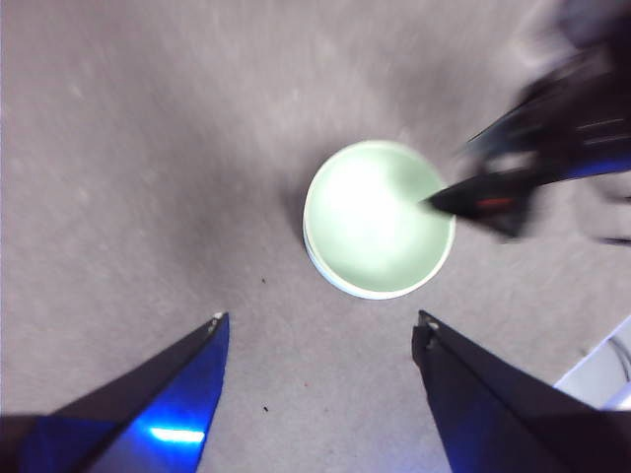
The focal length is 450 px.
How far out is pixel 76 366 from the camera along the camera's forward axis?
1.412ft

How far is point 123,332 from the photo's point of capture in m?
0.441

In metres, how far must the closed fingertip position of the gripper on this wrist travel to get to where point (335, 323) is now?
0.327

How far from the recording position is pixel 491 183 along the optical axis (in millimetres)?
311

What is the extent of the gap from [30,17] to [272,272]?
0.433 metres

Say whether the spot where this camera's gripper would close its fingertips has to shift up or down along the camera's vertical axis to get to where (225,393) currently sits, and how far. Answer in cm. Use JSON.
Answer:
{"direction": "down", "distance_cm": 12.3}

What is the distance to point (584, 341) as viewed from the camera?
0.461 metres

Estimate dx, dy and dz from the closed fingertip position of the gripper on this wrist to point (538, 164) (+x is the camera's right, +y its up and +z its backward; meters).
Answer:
(0.135, 0.073, -0.148)

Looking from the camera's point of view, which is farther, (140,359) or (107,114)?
(107,114)

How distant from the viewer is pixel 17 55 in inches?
20.62

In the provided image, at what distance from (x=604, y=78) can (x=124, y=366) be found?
0.444m

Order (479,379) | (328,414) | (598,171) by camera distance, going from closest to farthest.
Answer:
(479,379), (598,171), (328,414)

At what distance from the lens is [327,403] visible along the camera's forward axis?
0.432 m

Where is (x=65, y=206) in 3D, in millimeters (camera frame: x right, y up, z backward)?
(-271, 32, -475)

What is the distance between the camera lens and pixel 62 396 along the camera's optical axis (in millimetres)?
422

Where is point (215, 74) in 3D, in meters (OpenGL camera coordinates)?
(-0.126, 0.192, -0.530)

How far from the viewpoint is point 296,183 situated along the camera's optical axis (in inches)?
19.52

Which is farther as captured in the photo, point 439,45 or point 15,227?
point 439,45

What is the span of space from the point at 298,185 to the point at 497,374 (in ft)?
1.368

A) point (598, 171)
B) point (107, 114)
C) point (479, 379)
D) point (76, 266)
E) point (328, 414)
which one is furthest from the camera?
point (107, 114)

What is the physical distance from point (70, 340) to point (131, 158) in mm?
199

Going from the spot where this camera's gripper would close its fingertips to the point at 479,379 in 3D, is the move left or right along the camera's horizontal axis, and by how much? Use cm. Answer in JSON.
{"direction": "right", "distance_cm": 3.2}

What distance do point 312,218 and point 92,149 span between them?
264mm

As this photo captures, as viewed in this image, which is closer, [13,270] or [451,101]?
[13,270]

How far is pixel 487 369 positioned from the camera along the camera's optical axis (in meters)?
0.095

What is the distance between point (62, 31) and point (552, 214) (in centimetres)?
60.8

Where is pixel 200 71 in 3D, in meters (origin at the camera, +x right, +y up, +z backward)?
(-0.144, 0.196, -0.530)
